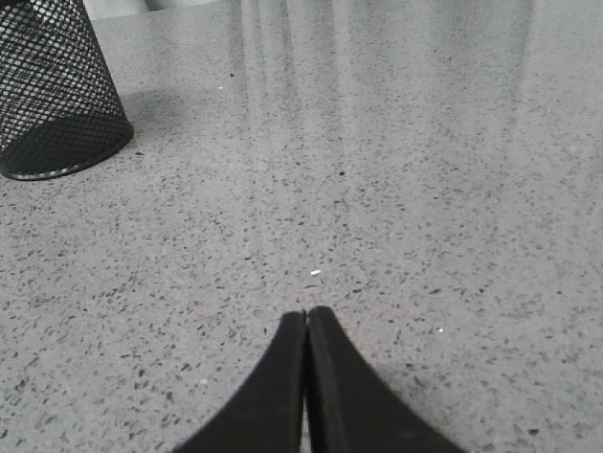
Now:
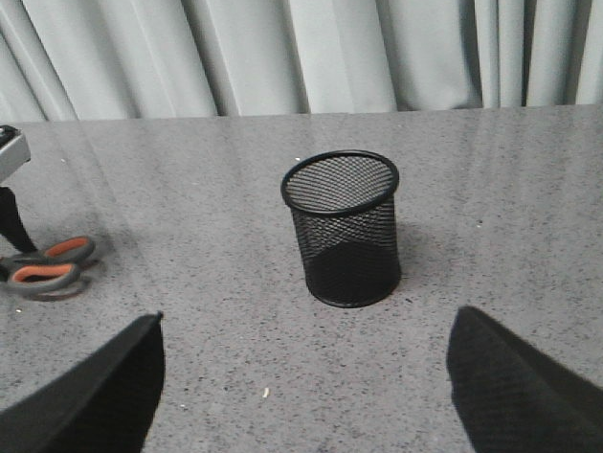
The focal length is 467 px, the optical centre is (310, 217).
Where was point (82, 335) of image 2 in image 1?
out of view
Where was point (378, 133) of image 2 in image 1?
[122, 29]
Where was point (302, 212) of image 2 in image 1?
out of view
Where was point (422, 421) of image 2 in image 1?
[141, 261]
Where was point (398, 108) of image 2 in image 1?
[150, 10]
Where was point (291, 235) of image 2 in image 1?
out of view
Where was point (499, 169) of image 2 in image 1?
[254, 35]
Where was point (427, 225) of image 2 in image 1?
[171, 89]
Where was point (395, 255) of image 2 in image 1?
[114, 103]
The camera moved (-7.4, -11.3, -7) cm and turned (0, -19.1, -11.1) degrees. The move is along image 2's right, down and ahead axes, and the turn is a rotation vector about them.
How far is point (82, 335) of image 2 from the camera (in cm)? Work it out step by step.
Same point in image 1: out of view, so can't triangulate
Depth ≈ 39.3 cm
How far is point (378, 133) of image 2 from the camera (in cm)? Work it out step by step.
Same point in image 1: (122, 29)
Lens distortion: small
Without the rotation = (122, 29) rotated by (0, 19.1, 11.1) degrees = (322, 24)
Shift in y = 24 - 133 = -109 px
Pixels from centre = 24 - 217 = -193 px
Depth = (focal length * move down - pixels from centre * move ahead) / shift = (467 * (-11.3) - (-193) * (-7)) / (-109) = (-5277.1 - 1351) / (-109) = -6628.1 / (-109) = 60.8 cm
